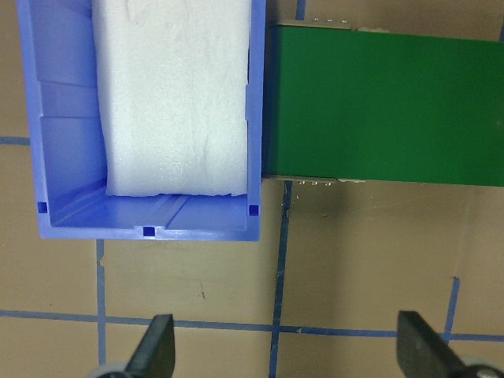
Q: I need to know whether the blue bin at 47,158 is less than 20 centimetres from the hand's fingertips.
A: no
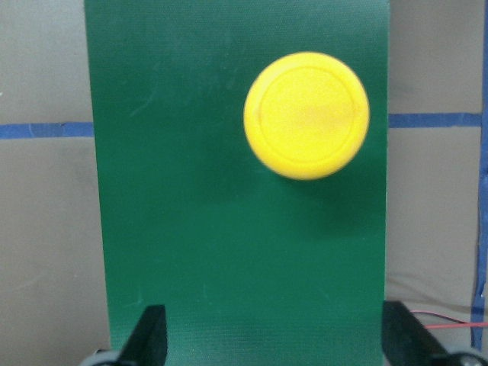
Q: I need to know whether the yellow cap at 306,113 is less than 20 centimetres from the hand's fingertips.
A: yes
